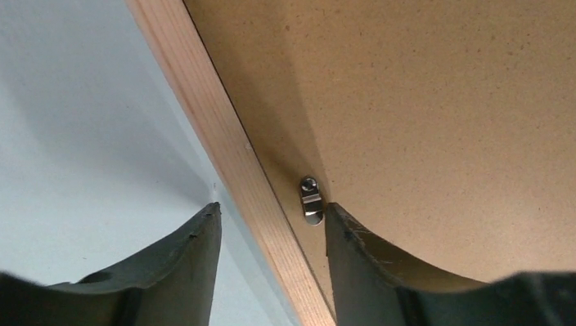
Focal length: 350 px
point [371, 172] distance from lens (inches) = 6.0
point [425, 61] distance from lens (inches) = 5.5
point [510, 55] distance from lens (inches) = 5.7
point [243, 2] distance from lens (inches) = 4.6
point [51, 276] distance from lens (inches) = 5.9
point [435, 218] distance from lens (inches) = 6.7
